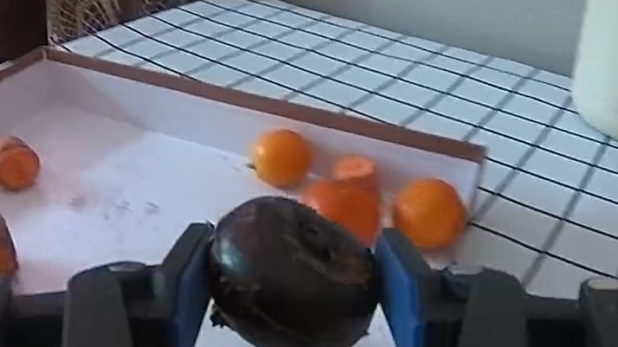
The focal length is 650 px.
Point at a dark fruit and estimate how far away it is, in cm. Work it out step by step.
Location: (295, 284)
Edge pixels: (214, 239), (368, 325)
Size in pixels = √((368 - 214)² + (325 - 239)²) = 176 px
Actual size ≈ 3.4 cm
Distance from the camera = focal length × actual size / size in pixels = 650 × 3.4 / 176 = 12.6 cm
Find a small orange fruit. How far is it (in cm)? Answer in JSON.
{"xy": [430, 213], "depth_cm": 32.5}
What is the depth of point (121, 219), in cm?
35.5
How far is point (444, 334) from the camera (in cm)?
9.1
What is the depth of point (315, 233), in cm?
12.6
